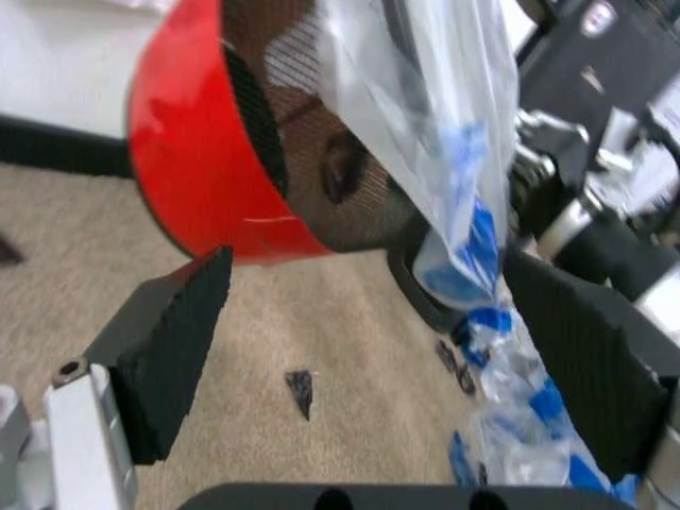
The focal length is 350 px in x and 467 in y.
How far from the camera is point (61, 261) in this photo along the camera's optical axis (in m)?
0.40

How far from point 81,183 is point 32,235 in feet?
0.29

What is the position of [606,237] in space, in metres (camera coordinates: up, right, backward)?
(0.011, 0.201, -0.256)

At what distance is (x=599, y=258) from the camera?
0.26 m

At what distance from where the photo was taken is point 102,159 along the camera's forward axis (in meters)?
0.47

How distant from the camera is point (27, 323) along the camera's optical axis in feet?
1.14

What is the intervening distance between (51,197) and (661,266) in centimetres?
61.8

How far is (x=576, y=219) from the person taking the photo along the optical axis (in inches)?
10.41

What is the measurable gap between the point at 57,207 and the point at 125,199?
3.24 inches

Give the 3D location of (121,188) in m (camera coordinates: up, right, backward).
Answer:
(0.075, -0.314, -0.495)

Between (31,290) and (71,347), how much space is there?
0.06 metres

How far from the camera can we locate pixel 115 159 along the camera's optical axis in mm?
481

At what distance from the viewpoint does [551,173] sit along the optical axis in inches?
10.44

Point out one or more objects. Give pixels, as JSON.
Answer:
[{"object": "mesh", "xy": [318, 158]}, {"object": "bag", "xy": [446, 129]}]

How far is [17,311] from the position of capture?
0.35 metres
